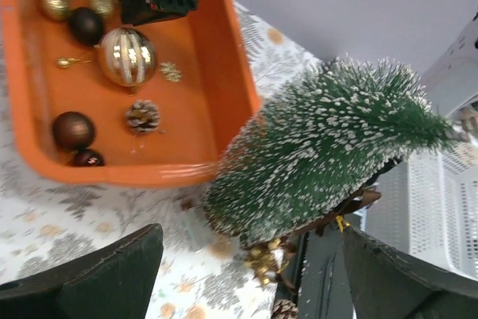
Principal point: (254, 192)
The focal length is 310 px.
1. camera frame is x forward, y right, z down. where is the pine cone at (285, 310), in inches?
(18.3, 1.9, 7.0)
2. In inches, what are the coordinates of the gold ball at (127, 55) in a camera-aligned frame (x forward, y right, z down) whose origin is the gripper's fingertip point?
(9.7, -6.4, -7.8)
